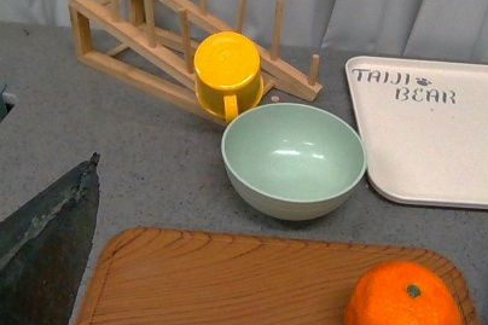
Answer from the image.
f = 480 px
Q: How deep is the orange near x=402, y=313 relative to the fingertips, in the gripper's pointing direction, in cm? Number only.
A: 11.0
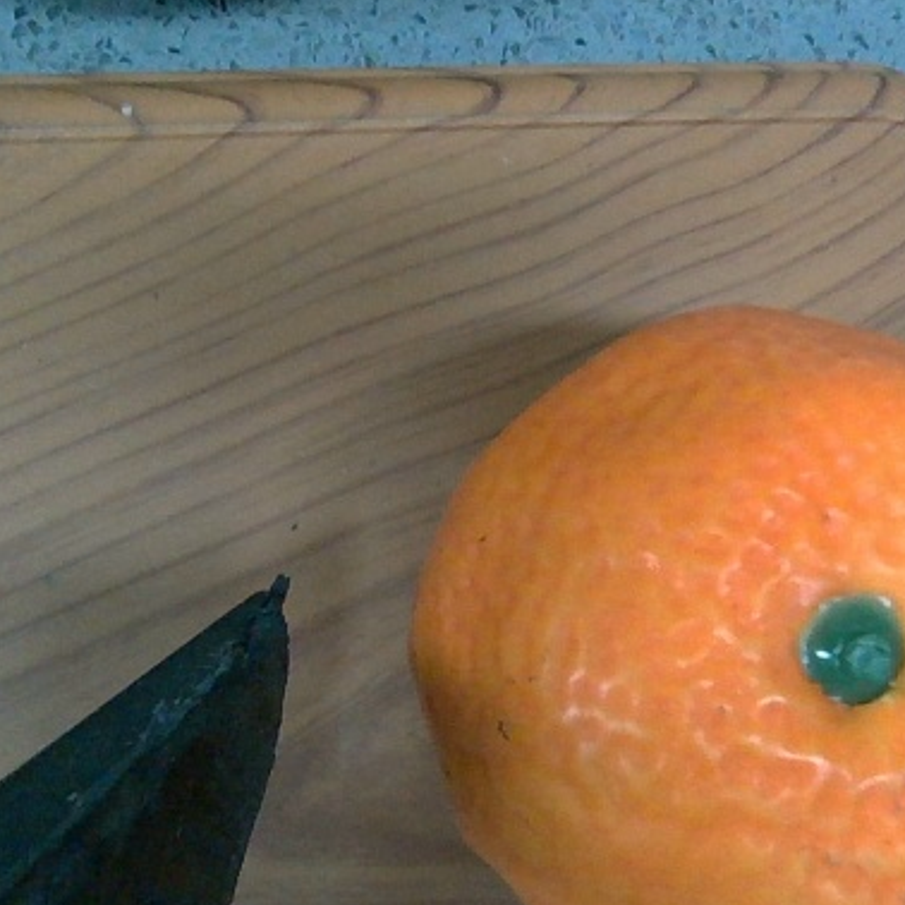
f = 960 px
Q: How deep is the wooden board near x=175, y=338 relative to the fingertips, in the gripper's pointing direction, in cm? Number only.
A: 5.1
